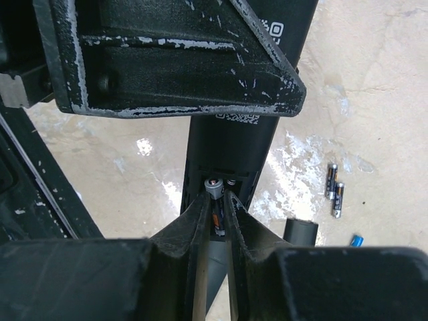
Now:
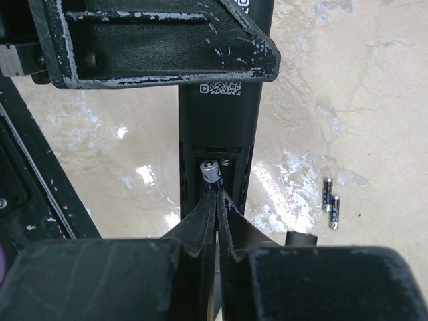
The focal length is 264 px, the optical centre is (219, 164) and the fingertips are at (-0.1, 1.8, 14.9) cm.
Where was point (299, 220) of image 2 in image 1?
[300, 207]
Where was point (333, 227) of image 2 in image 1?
[335, 215]
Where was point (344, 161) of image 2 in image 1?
[351, 146]
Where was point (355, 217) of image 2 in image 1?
[359, 204]
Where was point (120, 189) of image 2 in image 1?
[111, 173]
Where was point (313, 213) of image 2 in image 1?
[315, 200]
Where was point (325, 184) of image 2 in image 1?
[329, 170]
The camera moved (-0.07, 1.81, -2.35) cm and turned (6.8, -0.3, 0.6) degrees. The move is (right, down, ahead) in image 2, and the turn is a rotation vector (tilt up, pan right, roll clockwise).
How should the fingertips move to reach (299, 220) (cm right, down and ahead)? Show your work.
Match in image 1: (300, 207)
Lens distortion: small
Without the rotation = (300, 207) rotated by (-6.8, 0.3, -0.6) degrees = (304, 239)
Shift in y = 239 - 220 = 19 px
Pixels from centre = 239 - 164 = 75 px
Depth = (focal length * move down - pixels from centre * move ahead) / shift = (264 * 1.81 - 75 * (-2.35)) / 19 = (477.84 - (-176.25)) / 19 = 654.09 / 19 = 34.4 cm
Right of the camera = (x - centre x) * depth / focal length = (299 - 219) * 34.4 / 264 = 10.4 cm
Down from the camera = (y - centre y) * depth / focal length = (220 - 164) * 34.4 / 264 = 7.3 cm
Offset = (right, down, depth) - fingertips = (10.4, 7.3, 34.4) - (-0.1, 1.8, 14.9) = (10.5, 5.5, 19.5) cm
Is that point where the fingertips would close? no
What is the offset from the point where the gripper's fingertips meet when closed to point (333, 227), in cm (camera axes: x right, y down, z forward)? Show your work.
Match in image 1: (335, 215)
Lens distortion: small
Without the rotation = (335, 215) rotated by (-6.8, 0.3, -0.6) degrees = (341, 247)
Shift in y = 247 - 227 = 20 px
Pixels from centre = 247 - 164 = 83 px
Depth = (focal length * move down - pixels from centre * move ahead) / shift = (264 * 1.81 - 83 * (-2.35)) / 20 = (477.84 - (-195.05)) / 20 = 672.89 / 20 = 33.6 cm
Right of the camera = (x - centre x) * depth / focal length = (333 - 219) * 33.6 / 264 = 14.5 cm
Down from the camera = (y - centre y) * depth / focal length = (227 - 164) * 33.6 / 264 = 8.0 cm
Offset = (right, down, depth) - fingertips = (14.5, 8.0, 33.6) - (-0.1, 1.8, 14.9) = (14.6, 6.2, 18.7) cm
Is that point where the fingertips would close? no
